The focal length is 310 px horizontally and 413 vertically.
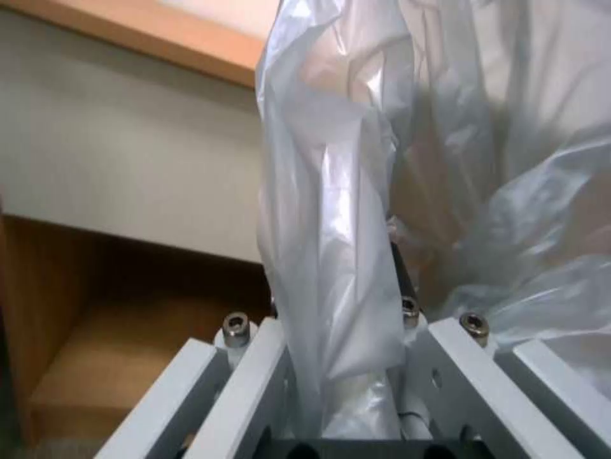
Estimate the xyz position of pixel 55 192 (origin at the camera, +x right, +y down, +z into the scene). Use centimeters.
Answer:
(-24.3, -2.6, 29.8)

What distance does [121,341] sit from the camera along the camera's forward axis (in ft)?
1.612

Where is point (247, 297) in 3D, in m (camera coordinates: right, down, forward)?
(-0.121, 0.106, 0.641)

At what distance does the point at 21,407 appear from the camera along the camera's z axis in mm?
398

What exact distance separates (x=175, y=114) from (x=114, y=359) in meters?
0.338

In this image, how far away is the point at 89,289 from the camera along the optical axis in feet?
1.733

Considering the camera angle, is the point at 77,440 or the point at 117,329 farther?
the point at 117,329

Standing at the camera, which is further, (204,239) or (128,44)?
(204,239)

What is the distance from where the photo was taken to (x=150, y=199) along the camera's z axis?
312 mm

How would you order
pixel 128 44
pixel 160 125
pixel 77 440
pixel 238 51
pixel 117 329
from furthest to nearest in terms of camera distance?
1. pixel 117 329
2. pixel 77 440
3. pixel 238 51
4. pixel 160 125
5. pixel 128 44

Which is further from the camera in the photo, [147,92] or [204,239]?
[204,239]

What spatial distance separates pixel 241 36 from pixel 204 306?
14.59 inches

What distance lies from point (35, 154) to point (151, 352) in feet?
0.952

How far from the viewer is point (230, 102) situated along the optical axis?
288 mm

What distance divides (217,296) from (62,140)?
37.8 cm

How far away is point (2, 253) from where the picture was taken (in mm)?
330

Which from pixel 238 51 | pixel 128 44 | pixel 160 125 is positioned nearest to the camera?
pixel 128 44

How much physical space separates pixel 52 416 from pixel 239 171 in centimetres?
37.3

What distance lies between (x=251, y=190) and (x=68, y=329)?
1.224 ft

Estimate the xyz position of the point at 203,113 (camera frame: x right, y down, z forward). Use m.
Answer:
(-0.096, -0.081, 0.288)

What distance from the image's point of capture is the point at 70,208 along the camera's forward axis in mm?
306

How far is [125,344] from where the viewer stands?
0.490 m

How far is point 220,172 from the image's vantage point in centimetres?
31.2
